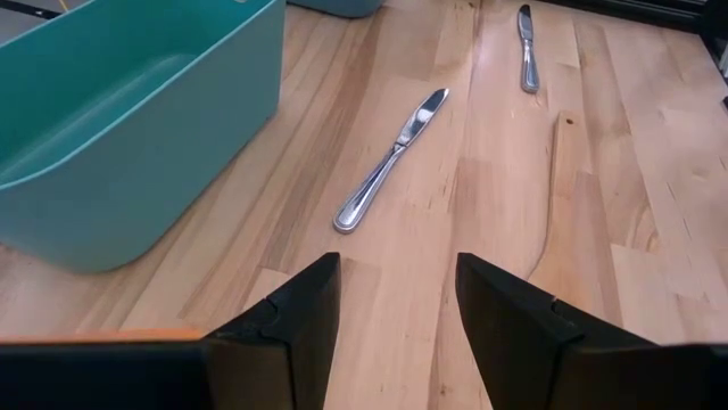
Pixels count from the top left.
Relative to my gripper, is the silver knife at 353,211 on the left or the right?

Left for the silver knife at 353,211.

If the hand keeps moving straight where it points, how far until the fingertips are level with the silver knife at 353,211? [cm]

I'd say 18.5 cm.

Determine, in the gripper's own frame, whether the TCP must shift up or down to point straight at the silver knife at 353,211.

It's down in the gripper's frame.

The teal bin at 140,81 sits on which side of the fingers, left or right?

I'm going with left.

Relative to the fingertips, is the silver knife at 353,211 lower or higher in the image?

In the image, the silver knife at 353,211 appears higher than the fingertips.

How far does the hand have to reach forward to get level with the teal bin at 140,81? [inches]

It's 11.3 in.

